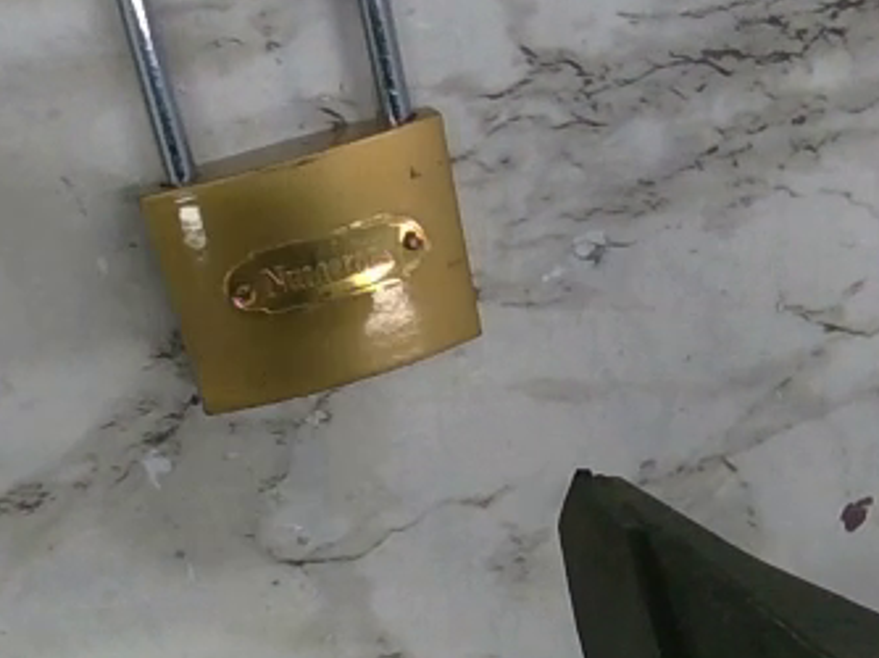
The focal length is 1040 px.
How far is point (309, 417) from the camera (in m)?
0.218
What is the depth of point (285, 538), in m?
0.229
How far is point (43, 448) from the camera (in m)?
0.211
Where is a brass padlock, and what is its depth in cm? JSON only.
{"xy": [311, 251], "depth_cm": 18.8}
